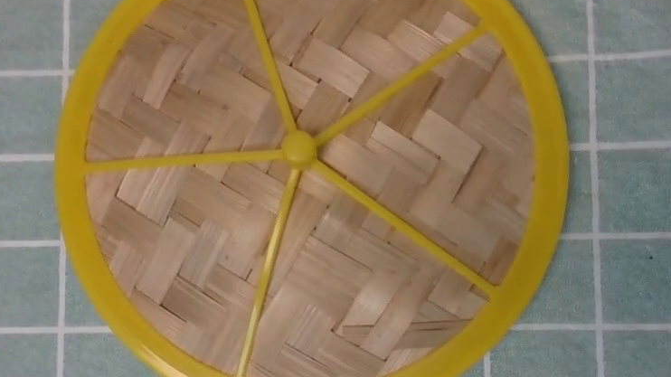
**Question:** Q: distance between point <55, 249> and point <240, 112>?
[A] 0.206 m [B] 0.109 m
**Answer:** B

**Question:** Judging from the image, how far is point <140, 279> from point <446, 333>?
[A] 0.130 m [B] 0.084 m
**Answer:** A

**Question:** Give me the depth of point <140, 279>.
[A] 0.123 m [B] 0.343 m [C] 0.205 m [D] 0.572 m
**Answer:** B

